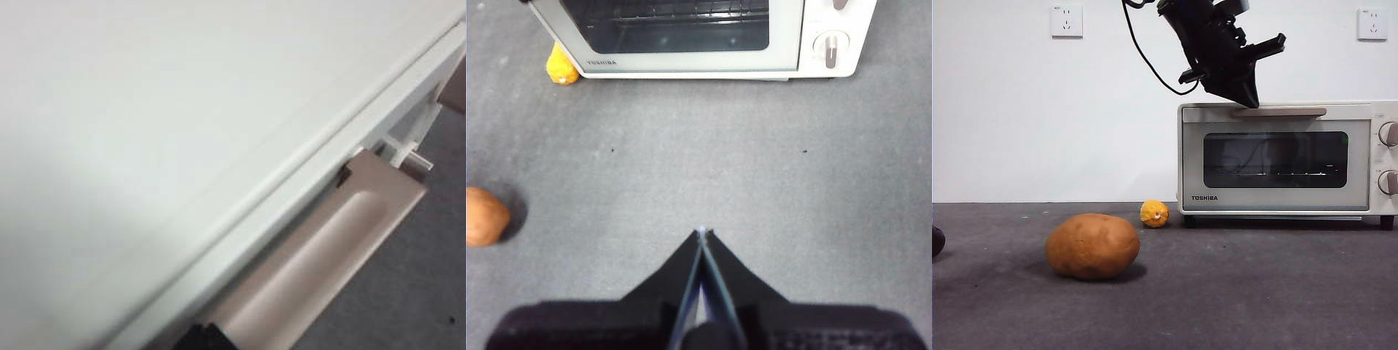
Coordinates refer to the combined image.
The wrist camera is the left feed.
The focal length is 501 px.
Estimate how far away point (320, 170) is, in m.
0.158
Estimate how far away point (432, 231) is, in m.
0.386
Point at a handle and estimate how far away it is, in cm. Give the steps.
Pixel: (318, 261)
Opposite edges: (291, 234), (346, 283)
Size in the image = √((346 − 291)² + (283 − 234)²) = 74 px
Real size ≈ 2.1 cm
Distance from the camera = focal length × real size / size in the image = 501 × 2.1 / 74 = 14.2 cm
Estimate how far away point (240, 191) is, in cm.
14.8
